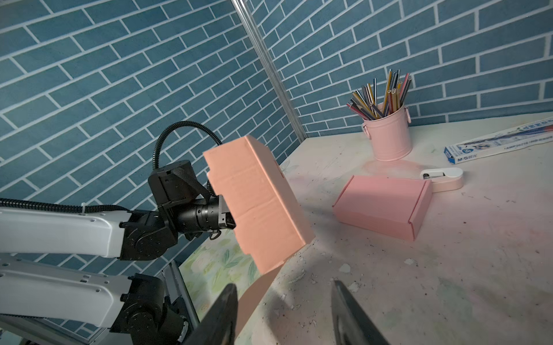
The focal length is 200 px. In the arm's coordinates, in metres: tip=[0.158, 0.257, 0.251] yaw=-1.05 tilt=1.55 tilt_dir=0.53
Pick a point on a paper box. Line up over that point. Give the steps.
Paper box: pixel (273, 231)
Where the gripper would land: below the picture
Error right in the picture ≈ -0.004 m
Error up in the picture ≈ 0.041 m
Picture right, in the arm's axes = (cos(yaw), sin(yaw)) = (cos(-1.05), sin(-1.05)) = (0.498, -0.867)
Picture up, in the arm's axes = (-sin(yaw), cos(yaw)) = (0.867, 0.498)
Move = error right × picture right + error up × picture up = -0.004 × (0.498, -0.867) + 0.041 × (0.867, 0.498) = (0.034, 0.024) m
Goal = tip + move = (0.158, 0.257) + (0.034, 0.024) = (0.192, 0.281) m
Distance to move = √(0.034² + 0.024²) = 0.042 m
Lined up to begin with (within 0.02 m)? 0.042 ≥ 0.02, so no
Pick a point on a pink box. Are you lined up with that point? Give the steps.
Pink box: pixel (383, 205)
Where the gripper would land: below the picture
Error right in the picture ≈ 0.111 m
Error up in the picture ≈ 0.238 m
Picture right, in the arm's axes = (cos(yaw), sin(yaw)) = (cos(-1.05), sin(-1.05)) = (0.498, -0.867)
Picture up, in the arm's axes = (-sin(yaw), cos(yaw)) = (0.867, 0.498)
Move = error right × picture right + error up × picture up = 0.111 × (0.498, -0.867) + 0.238 × (0.867, 0.498) = (0.262, 0.022) m
Goal = tip + move = (0.158, 0.257) + (0.262, 0.022) = (0.420, 0.279) m
Distance to move = √(0.262² + 0.022²) = 0.263 m
Lined up (within 0.02 m)? 0.263 ≥ 0.02, so no
